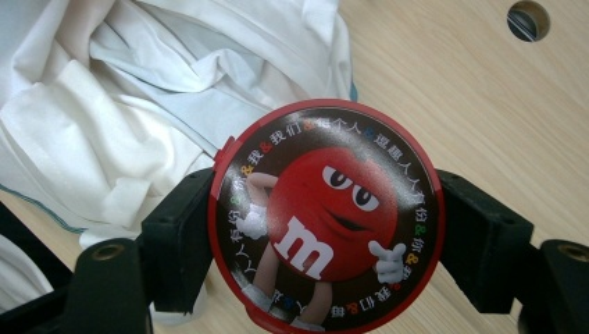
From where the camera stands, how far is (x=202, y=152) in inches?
11.25

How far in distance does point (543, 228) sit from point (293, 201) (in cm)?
35.5

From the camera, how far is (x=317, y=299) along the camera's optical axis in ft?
0.23

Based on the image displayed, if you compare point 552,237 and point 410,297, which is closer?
point 410,297

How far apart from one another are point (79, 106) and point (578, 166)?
1.621ft

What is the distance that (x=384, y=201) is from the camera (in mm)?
70

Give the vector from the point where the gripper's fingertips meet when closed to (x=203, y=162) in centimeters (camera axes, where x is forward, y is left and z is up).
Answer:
(17.0, 9.3, 1.1)

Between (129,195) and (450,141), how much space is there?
12.09 inches

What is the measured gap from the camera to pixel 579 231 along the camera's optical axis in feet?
1.01

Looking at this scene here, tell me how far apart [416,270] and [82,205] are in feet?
0.84

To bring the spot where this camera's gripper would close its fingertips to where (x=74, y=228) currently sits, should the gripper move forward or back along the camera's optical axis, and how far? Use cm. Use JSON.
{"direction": "forward", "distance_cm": 8.3}

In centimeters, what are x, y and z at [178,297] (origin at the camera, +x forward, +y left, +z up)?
(6.4, 2.5, -2.8)

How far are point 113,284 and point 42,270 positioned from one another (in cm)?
35.2

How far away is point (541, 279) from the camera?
0.195 feet

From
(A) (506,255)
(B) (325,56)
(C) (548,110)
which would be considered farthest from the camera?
(C) (548,110)

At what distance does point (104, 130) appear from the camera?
267mm

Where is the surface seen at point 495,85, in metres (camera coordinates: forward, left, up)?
(0.322, -0.216, 0.087)

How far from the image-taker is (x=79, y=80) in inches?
10.30

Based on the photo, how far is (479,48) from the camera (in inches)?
12.86

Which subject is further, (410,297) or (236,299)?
(236,299)

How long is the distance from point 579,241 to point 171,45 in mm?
455

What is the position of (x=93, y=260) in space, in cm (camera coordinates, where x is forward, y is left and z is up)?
(5.7, 3.8, -1.8)

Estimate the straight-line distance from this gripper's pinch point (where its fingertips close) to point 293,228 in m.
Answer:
0.04

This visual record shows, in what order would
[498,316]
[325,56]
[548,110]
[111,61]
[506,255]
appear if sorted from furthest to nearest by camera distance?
[548,110] → [498,316] → [111,61] → [325,56] → [506,255]

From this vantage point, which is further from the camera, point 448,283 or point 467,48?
point 467,48

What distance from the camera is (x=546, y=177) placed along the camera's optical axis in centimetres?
31.4

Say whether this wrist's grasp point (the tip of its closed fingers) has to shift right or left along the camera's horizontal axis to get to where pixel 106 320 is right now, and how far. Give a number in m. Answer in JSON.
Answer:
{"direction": "left", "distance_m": 0.038}
